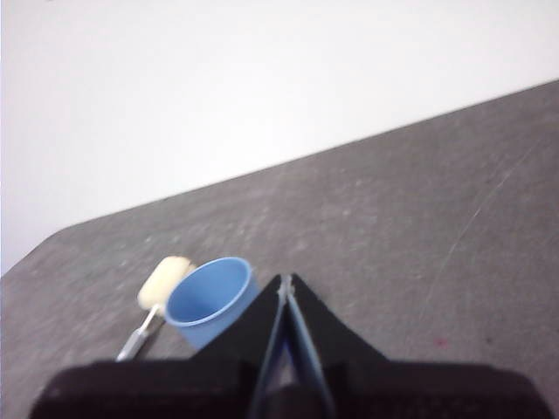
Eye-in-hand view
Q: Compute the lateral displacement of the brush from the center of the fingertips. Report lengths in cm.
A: Roughly 16.9 centimetres left for the brush.
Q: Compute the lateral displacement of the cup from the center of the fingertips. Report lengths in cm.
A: Roughly 7.5 centimetres left for the cup.
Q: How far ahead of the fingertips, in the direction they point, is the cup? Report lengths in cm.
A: Roughly 20.6 centimetres.
